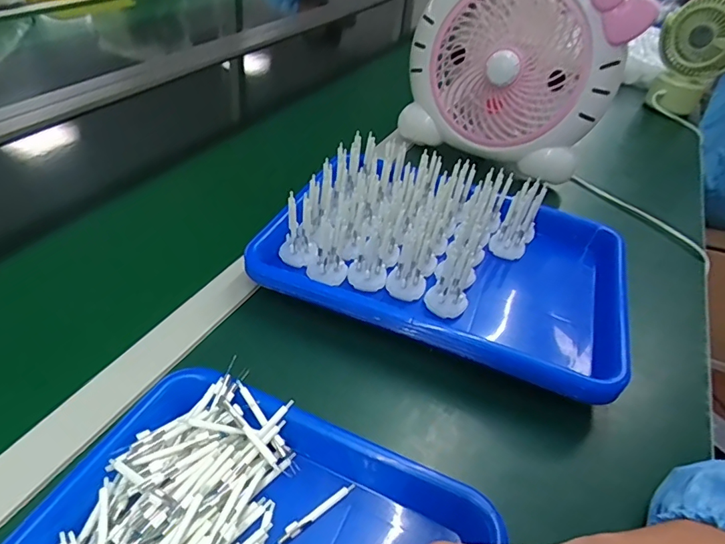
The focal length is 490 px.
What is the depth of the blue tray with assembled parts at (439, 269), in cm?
46.1
